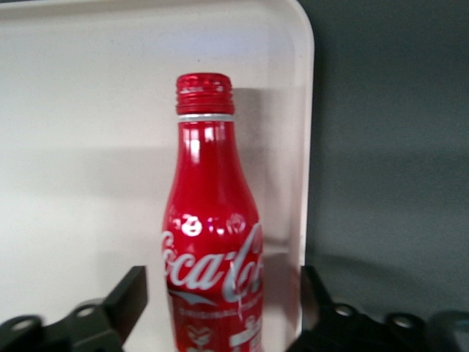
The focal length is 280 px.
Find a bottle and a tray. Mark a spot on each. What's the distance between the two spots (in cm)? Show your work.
Bottle: pixel (212, 232), depth ≈ 12.5 cm
Tray: pixel (90, 69), depth ≈ 17.9 cm
Offset across the image ≈ 12.5 cm
Depth offset = 17.9 - 12.5 = 5.4 cm
Straight-line distance = sqrt(offset across the image^2 + depth offset^2) = sqrt(12.5^2 + 5.4^2) = 13.6 cm
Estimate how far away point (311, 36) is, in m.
0.151
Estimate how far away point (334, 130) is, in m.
0.160
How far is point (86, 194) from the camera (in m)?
0.193
